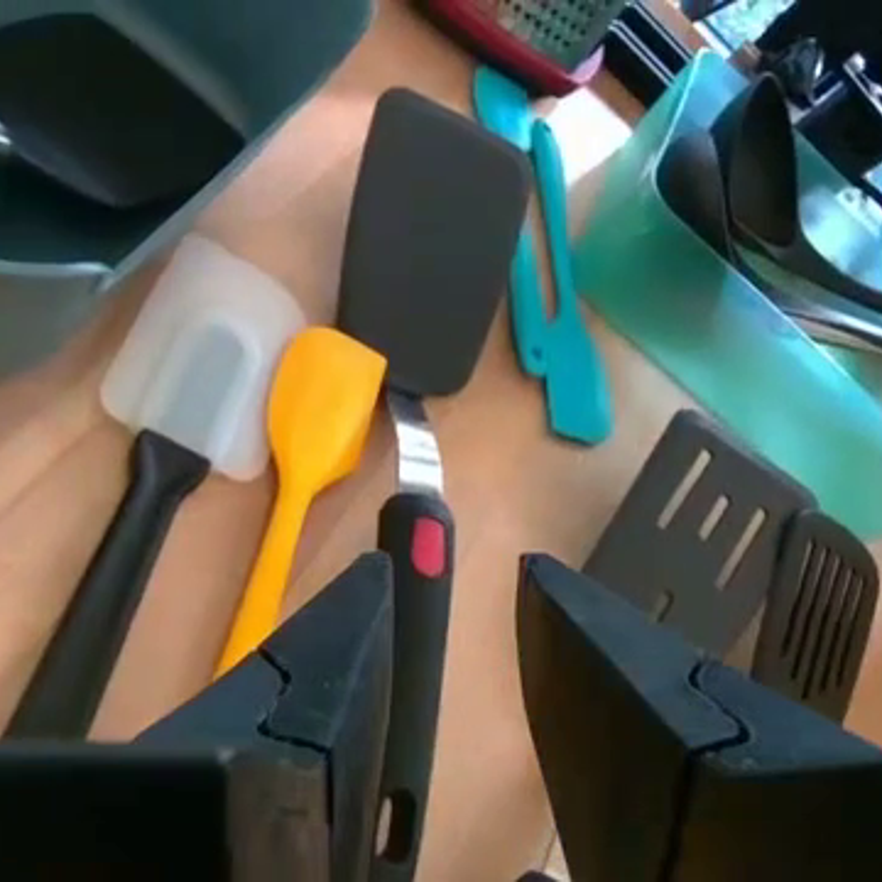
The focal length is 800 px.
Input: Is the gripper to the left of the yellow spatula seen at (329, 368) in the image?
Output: no
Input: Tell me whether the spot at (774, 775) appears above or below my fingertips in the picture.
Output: below
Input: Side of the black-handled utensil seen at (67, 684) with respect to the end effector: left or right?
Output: left
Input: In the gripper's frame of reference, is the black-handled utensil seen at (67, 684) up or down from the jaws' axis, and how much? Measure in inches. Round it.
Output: 3 inches down
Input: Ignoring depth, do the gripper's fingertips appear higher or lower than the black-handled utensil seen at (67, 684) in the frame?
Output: higher
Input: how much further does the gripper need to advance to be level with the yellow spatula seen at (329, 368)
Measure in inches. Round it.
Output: ~7 inches
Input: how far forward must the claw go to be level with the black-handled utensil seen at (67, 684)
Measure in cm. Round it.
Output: ~8 centimetres
